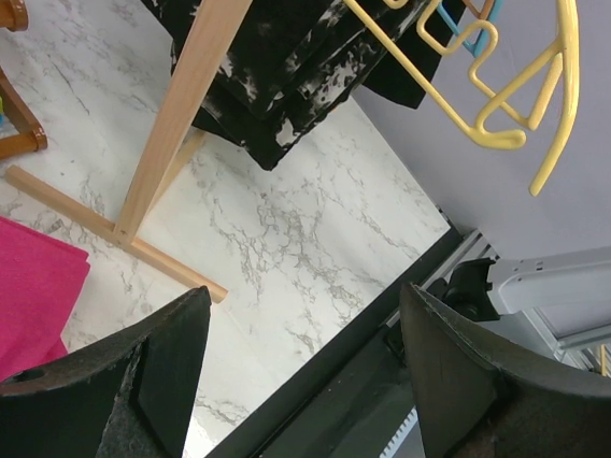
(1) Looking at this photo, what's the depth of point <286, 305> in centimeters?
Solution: ~57.3 cm
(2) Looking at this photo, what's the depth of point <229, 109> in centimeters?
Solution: ~49.0 cm
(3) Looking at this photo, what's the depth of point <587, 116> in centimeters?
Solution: ~69.8 cm
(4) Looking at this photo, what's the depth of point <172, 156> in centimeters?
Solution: ~35.1 cm
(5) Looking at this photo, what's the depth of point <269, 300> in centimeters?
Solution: ~56.4 cm
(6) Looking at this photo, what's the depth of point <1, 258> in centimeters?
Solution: ~31.0 cm
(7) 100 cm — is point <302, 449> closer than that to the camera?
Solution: yes
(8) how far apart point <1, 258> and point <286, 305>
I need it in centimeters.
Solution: ~34.0 cm
